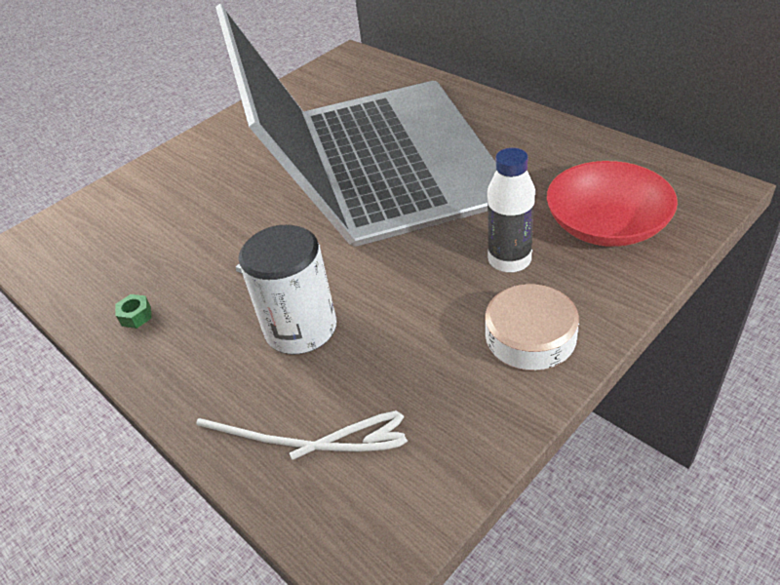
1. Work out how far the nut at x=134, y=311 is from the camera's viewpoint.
Estimated at 73.4 cm.
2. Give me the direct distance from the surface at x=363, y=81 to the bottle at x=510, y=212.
Roughly 47.9 cm in a straight line.
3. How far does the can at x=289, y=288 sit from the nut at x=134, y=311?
Looks like 21.0 cm.
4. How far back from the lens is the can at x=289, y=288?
Somewhere near 62.5 cm.
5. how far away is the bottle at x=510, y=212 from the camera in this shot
It's roughly 68.6 cm from the lens.
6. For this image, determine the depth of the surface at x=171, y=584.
The depth is 120.7 cm.
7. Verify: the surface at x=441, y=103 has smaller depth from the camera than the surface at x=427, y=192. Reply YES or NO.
NO
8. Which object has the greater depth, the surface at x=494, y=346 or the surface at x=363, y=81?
The surface at x=363, y=81 sits farther back.
